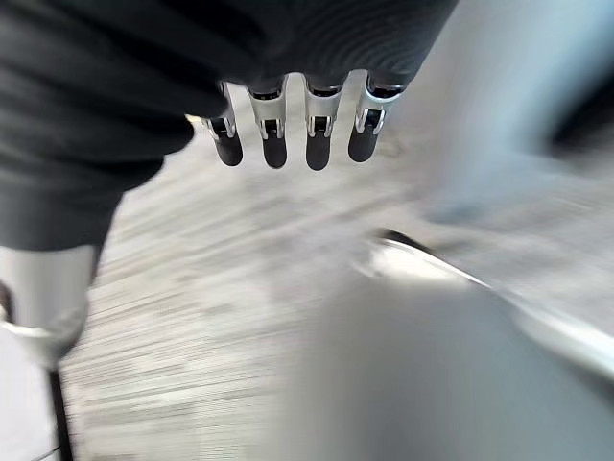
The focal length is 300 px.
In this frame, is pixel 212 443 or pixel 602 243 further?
pixel 212 443

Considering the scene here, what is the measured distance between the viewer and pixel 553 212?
507 millimetres

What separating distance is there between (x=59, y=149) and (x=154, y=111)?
0.113ft

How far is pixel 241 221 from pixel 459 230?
1.528 feet

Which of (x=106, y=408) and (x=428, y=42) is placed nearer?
(x=428, y=42)

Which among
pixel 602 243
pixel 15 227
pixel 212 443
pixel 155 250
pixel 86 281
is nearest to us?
pixel 15 227

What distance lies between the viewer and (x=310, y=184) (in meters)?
0.677

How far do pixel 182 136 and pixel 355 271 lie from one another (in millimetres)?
566

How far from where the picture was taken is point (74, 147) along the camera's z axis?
0.260 ft

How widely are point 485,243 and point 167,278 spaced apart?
28.67 inches

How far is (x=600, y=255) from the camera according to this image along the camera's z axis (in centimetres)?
47.5

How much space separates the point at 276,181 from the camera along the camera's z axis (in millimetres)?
711

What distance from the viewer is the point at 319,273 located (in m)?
0.645

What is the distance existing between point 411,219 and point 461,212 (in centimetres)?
8.7

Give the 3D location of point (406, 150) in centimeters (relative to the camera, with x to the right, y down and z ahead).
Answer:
(22.6, -18.3, 59.9)

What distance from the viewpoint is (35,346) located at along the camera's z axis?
0.133 meters

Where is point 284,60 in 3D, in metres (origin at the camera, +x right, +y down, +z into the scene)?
(-0.002, -0.042, 0.070)

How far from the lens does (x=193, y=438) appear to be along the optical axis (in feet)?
2.390

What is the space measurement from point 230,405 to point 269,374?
0.421 feet

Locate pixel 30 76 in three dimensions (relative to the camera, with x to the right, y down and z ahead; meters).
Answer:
(-0.055, -0.035, 0.064)

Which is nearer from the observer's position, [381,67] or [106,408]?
[381,67]

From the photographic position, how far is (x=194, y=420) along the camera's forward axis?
28.83 inches

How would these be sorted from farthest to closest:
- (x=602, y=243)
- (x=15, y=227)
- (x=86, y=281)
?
(x=602, y=243) → (x=86, y=281) → (x=15, y=227)
